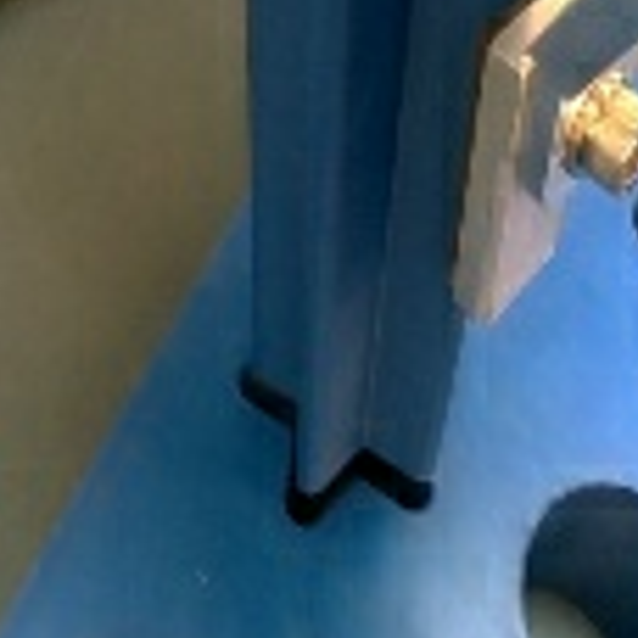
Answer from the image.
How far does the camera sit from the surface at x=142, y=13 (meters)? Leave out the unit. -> 0.307
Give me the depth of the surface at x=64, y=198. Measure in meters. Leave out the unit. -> 0.270
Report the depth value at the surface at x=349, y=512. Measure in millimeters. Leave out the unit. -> 183
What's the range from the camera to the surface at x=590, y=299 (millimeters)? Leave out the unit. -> 213
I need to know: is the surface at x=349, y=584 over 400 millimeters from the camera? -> No
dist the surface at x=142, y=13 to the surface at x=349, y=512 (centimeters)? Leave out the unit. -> 17.9
